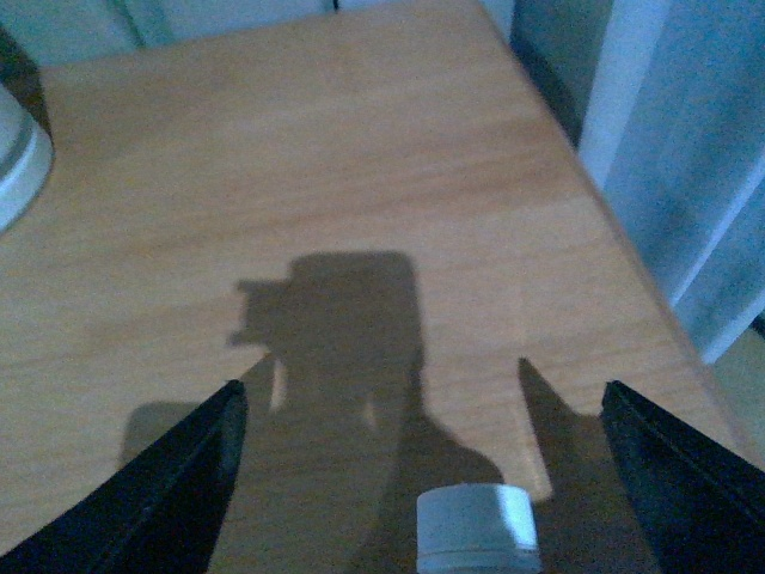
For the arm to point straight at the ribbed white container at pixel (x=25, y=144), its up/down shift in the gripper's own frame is 17 millimeters up.
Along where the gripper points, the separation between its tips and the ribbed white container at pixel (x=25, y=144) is 161 millimeters.
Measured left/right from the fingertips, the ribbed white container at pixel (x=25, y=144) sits 184 millimeters to the left.
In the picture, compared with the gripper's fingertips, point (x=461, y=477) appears lower.
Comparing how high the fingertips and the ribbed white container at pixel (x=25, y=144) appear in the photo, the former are lower.
